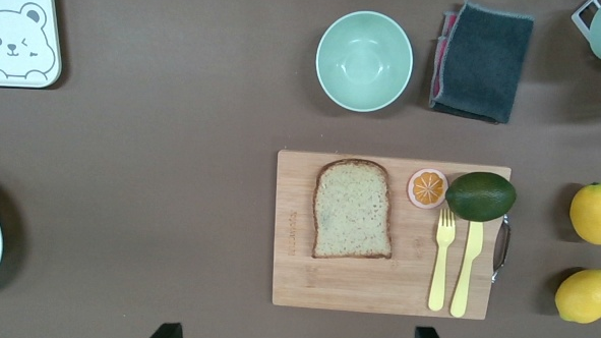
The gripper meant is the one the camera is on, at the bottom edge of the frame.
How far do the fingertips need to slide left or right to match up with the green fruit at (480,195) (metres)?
Estimate: 0.208 metres to the right.
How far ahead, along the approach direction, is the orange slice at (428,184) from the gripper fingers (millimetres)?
Something like 392 millimetres.
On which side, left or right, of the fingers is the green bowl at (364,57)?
Right.
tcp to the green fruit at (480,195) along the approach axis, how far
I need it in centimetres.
Roughly 33.7 centimetres ahead of the tips.
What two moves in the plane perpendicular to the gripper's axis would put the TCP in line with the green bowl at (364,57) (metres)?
It's 0.063 metres to the right and 0.195 metres up in the gripper's frame.
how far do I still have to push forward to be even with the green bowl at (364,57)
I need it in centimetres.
I'd say 38.2 centimetres.
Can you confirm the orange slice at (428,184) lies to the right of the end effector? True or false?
True
